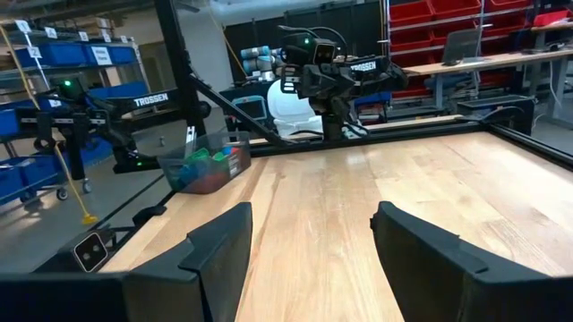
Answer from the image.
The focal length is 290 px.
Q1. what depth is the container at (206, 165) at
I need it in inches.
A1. Roughly 23.8 in.

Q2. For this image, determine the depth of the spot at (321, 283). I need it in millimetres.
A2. Roughly 322 mm.

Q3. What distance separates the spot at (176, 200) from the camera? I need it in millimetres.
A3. Roughly 602 mm.

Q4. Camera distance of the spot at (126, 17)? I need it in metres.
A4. Roughly 4.220 m.

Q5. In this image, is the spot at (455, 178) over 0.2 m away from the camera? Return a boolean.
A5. True

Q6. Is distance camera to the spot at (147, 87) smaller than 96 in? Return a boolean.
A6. False

